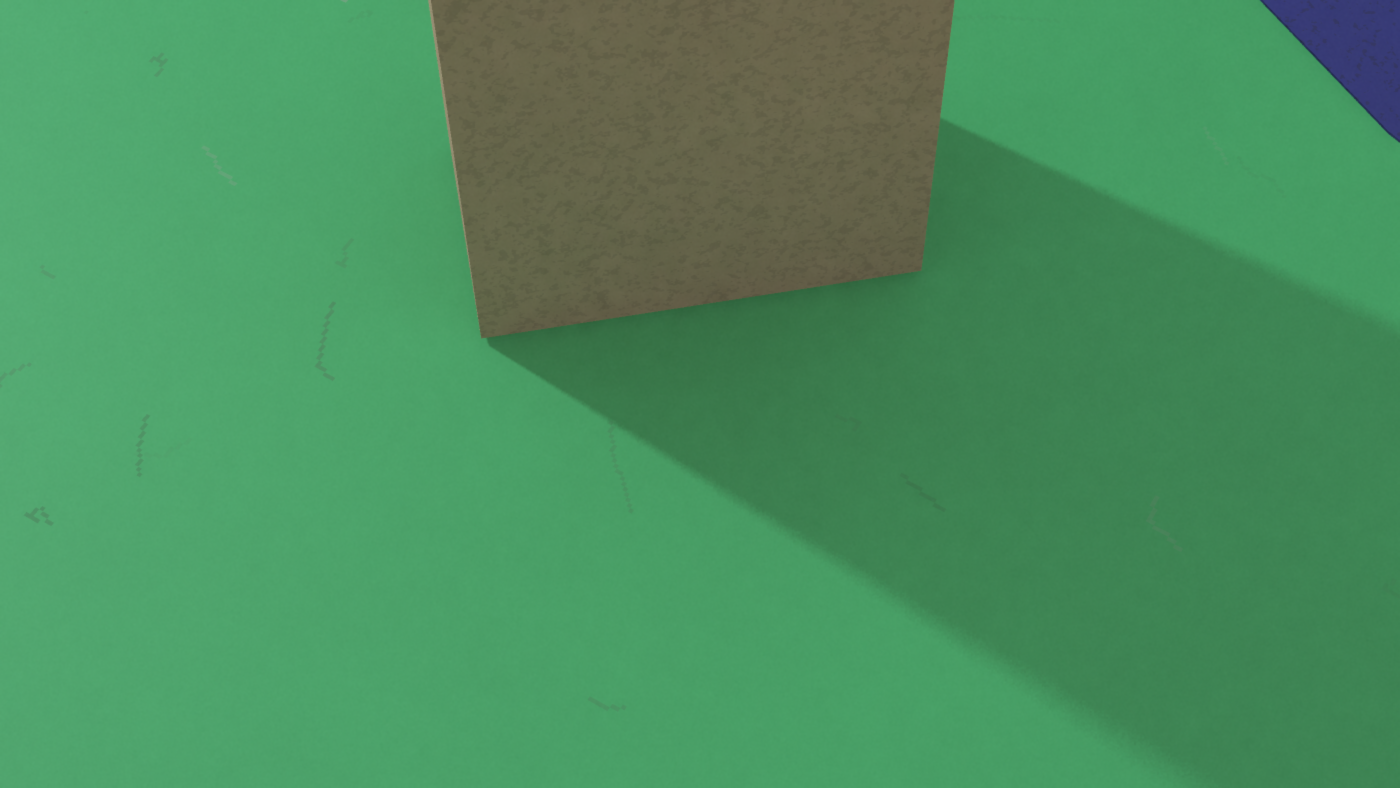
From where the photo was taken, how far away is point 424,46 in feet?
1.429

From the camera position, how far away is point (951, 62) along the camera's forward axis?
43.3cm

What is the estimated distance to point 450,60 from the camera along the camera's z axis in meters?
0.342

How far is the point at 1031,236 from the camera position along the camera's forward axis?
413mm

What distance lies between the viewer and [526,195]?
0.371 meters

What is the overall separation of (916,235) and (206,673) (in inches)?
5.23

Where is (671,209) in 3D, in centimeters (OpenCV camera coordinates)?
(-0.4, -2.9, 38.1)

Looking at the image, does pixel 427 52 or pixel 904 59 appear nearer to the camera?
pixel 904 59

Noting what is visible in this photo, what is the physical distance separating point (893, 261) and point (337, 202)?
0.313 feet

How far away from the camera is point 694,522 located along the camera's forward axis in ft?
1.259

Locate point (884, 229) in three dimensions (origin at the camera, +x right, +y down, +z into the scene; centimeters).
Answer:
(3.0, -2.7, 39.6)

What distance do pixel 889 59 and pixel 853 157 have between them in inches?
0.90

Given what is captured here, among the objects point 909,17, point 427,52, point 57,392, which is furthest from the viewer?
point 427,52

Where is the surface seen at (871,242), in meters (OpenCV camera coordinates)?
(0.028, -0.025, 0.398)

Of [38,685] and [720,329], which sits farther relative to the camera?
[720,329]

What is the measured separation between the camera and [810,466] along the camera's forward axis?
38.9cm

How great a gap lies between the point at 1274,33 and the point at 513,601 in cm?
17.3

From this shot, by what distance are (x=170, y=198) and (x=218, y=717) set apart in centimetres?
9.9

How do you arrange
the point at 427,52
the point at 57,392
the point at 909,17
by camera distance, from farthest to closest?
the point at 427,52, the point at 57,392, the point at 909,17

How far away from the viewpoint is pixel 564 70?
0.348m

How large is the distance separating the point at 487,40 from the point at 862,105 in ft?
0.200

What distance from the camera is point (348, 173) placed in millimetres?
421
